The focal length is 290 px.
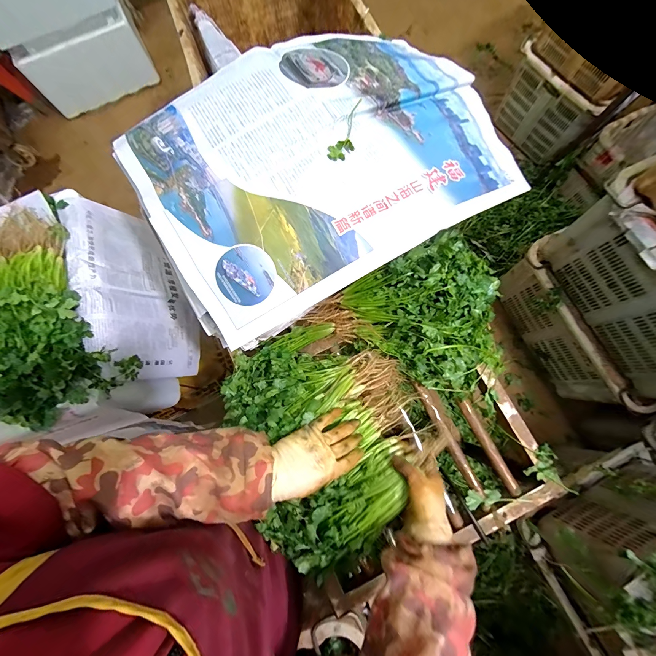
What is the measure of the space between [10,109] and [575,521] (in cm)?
335.3

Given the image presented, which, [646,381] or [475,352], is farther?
[646,381]

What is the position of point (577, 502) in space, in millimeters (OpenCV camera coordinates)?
(752, 525, 871)

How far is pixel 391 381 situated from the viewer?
21.91 inches

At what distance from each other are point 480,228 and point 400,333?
1.23 metres

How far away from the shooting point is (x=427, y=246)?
45.3 centimetres

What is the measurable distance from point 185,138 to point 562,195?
1.75 meters

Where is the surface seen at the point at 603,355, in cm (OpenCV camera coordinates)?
(97.3, 9.7, 102.0)

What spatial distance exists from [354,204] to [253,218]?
0.13 metres

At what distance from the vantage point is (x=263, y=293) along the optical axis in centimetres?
37.3

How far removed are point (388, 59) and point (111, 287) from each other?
61.3 centimetres

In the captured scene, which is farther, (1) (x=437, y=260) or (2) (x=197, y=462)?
(1) (x=437, y=260)

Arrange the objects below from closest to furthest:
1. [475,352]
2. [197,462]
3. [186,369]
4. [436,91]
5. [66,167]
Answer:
[197,462] < [436,91] < [475,352] < [186,369] < [66,167]

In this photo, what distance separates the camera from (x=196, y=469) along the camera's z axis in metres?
0.34

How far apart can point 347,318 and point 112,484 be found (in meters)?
0.38

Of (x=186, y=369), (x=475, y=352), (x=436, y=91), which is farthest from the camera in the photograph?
(x=186, y=369)

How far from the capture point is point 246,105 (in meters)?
0.40

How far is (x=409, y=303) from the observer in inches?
18.12

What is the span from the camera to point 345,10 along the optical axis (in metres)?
0.82

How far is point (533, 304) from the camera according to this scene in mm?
1156

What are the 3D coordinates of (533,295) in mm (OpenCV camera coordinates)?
(811, -130, 1139)

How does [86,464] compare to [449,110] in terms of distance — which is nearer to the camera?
[86,464]

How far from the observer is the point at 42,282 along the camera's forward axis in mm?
485
